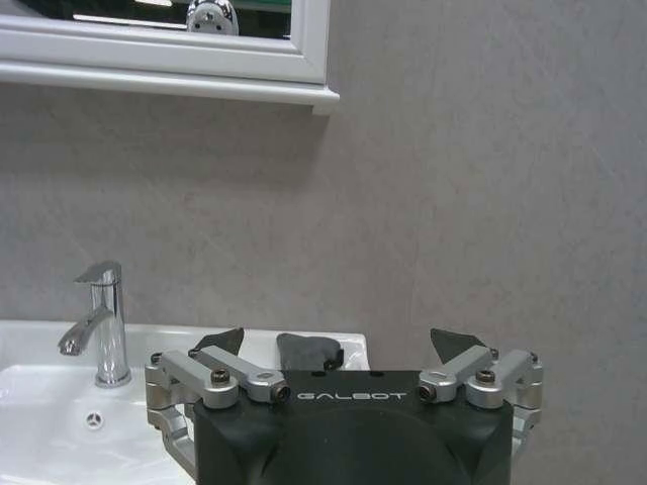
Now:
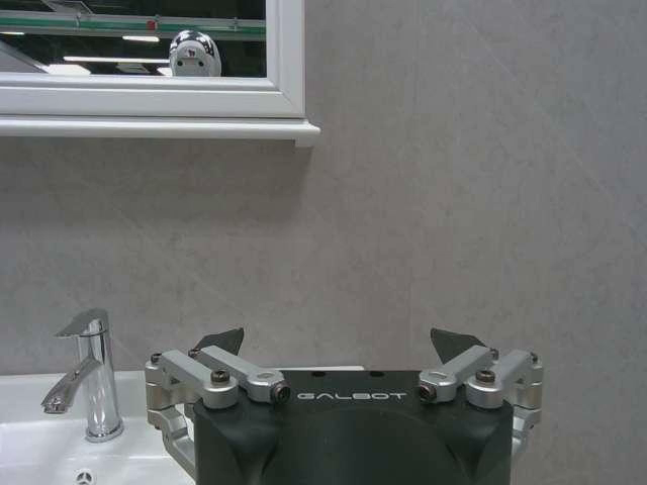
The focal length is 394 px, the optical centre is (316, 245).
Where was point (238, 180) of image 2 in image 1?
[253, 144]
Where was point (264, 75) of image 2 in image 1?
[287, 36]
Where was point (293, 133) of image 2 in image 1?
[312, 99]
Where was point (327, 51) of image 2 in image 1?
[350, 18]
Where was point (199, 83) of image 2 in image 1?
[220, 41]
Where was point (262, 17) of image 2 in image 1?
out of view
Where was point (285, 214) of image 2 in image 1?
[298, 181]
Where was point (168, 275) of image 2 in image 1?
[180, 233]
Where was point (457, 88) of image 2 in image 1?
[477, 65]
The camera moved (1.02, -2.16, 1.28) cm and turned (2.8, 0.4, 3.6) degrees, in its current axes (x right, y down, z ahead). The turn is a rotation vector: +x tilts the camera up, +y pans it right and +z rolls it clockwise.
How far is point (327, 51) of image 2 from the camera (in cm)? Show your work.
In image 1: (350, 18)
Lens distortion: small
Without the rotation = (350, 18) rotated by (-2.8, -0.4, -3.6) degrees = (333, 42)
Disparity in y = 42 - 51 = -9 px, too small to triangulate
Depth: about 59.5 cm
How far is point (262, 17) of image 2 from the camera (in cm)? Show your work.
In image 1: out of view, so can't triangulate
Depth: about 50.6 cm
